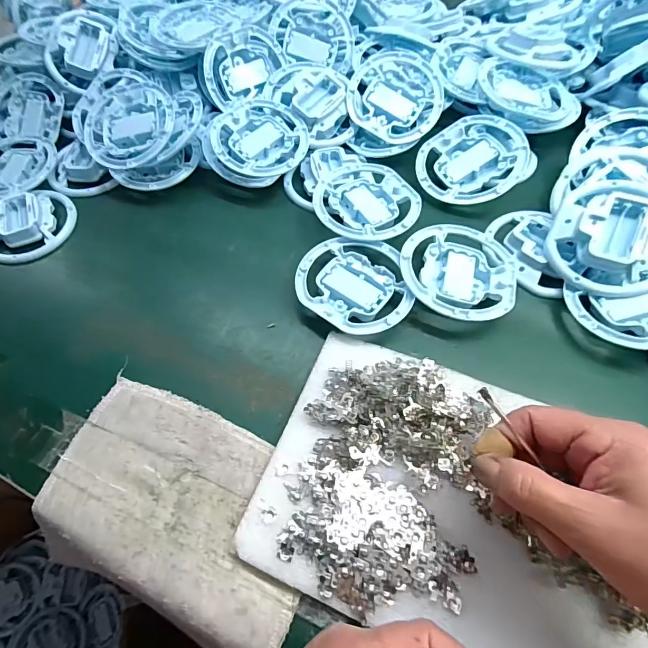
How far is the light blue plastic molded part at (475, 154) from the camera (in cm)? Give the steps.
Opposite edges: (415, 159), (537, 159)
True size ≈ 13.1 cm
Apparent size = 537 - 415 = 122 px
Focal length ≈ 410 px
Distance = focal length × true size / apparent size = 410 × 13.1 / 122 = 44.0 cm
